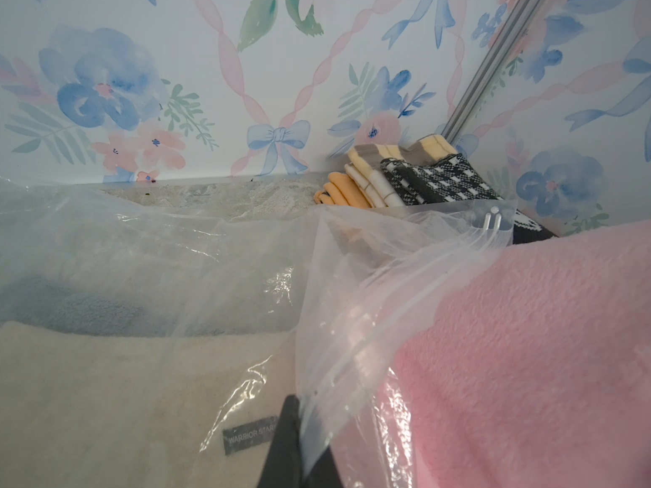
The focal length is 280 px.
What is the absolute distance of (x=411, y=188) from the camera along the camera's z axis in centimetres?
50.1

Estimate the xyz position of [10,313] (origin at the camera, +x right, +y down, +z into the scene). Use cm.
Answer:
(-36.2, 7.4, 28.9)

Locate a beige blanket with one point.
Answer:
[100,405]

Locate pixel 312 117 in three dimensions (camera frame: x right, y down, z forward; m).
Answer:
(-0.031, -0.254, 0.606)

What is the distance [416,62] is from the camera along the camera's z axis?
0.642 meters

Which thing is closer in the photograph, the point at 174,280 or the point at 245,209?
the point at 174,280

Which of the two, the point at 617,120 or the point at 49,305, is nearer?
the point at 49,305

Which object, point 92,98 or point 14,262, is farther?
point 92,98

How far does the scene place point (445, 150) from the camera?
68.1 cm

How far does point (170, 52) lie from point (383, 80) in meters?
0.427

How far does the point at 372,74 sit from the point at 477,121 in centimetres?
35.4

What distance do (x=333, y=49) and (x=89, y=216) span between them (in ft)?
1.637

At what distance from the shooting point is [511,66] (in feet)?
2.323

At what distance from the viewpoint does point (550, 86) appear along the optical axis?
654 millimetres

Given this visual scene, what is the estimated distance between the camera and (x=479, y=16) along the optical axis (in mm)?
638

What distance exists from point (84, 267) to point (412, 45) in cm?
70.0

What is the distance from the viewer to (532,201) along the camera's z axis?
2.331 feet

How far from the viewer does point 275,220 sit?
0.520 metres
